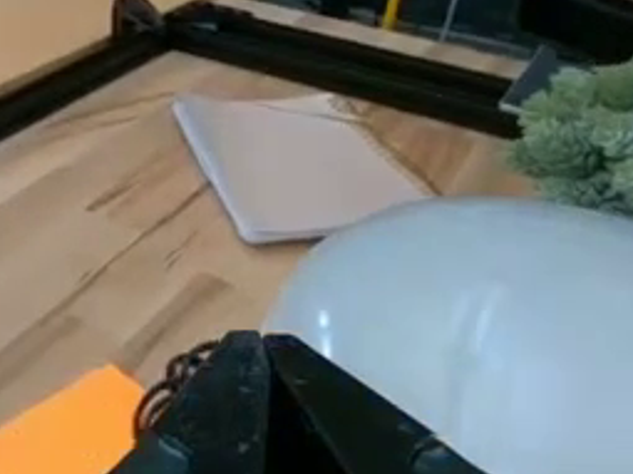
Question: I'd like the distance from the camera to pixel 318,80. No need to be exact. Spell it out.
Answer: Six hundred sixty millimetres

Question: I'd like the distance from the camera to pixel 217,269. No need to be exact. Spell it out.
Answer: Four hundred twenty-five millimetres

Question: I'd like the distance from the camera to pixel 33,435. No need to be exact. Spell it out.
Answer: Three hundred four millimetres

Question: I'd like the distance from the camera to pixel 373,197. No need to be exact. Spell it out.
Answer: Five hundred one millimetres

